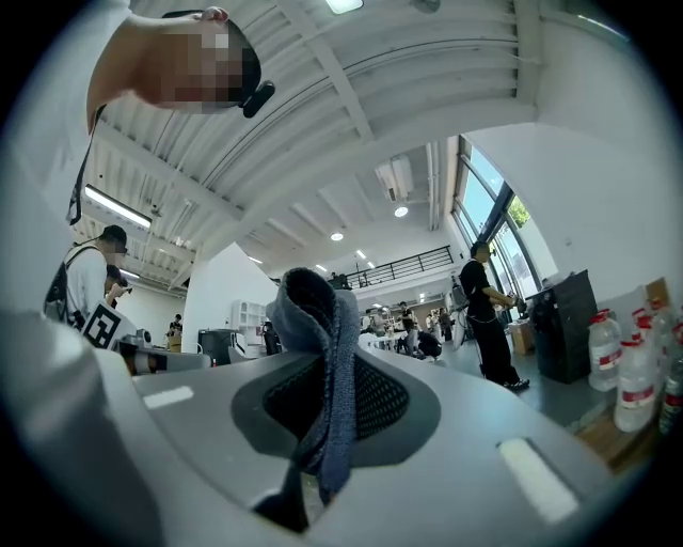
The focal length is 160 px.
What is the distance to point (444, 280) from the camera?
19.137 ft

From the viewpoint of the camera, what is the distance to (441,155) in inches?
133.31

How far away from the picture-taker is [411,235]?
21.984 ft

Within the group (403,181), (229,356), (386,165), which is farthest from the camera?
(403,181)

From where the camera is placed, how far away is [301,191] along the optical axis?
1.656 m

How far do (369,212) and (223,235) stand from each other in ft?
19.866

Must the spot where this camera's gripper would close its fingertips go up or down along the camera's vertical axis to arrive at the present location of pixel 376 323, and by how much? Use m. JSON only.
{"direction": "down", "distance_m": 1.707}

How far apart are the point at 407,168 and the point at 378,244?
3639 mm

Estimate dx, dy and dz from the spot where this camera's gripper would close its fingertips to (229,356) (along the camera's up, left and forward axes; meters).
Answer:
(-1.308, 1.734, 1.907)

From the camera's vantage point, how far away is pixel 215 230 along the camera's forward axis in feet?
7.545

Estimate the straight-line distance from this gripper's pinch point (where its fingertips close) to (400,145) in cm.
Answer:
174.9

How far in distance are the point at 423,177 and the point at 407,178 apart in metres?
0.675

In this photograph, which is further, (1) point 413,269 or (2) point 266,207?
(1) point 413,269

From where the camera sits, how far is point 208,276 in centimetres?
292.5

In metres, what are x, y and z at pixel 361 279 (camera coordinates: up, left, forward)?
(-0.518, -0.881, 7.540)

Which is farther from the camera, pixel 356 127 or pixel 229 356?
pixel 229 356

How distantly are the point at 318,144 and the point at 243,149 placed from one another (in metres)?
0.771

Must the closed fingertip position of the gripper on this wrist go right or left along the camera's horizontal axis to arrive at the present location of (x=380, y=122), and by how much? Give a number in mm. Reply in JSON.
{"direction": "right", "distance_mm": 371}

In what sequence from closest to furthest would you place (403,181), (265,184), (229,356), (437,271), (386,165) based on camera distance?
1. (265,184)
2. (229,356)
3. (386,165)
4. (403,181)
5. (437,271)

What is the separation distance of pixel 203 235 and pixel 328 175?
253.8 centimetres

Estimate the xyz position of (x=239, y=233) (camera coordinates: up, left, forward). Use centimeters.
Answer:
(51.5, 151.9, 211.6)

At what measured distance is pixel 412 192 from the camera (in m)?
5.281

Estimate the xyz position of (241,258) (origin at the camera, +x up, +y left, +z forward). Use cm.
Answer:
(30.4, 295.8, 427.6)

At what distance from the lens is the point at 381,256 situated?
718.9 cm

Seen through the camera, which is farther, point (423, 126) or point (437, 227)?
point (437, 227)

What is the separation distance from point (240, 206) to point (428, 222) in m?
6.927

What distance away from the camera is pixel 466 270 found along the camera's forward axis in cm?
140.6
